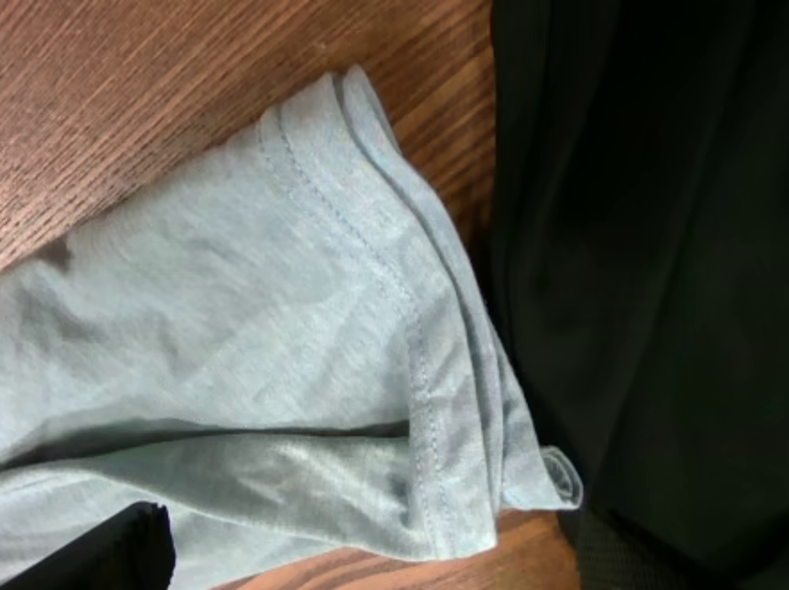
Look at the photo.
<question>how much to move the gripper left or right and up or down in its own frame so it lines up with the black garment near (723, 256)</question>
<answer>The alignment correction needed for the black garment near (723, 256) in the gripper's frame is 3.8 in right and 0.8 in up.</answer>
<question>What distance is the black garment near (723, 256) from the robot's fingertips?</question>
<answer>The distance from the fingertips to the black garment near (723, 256) is 5.0 in.</answer>
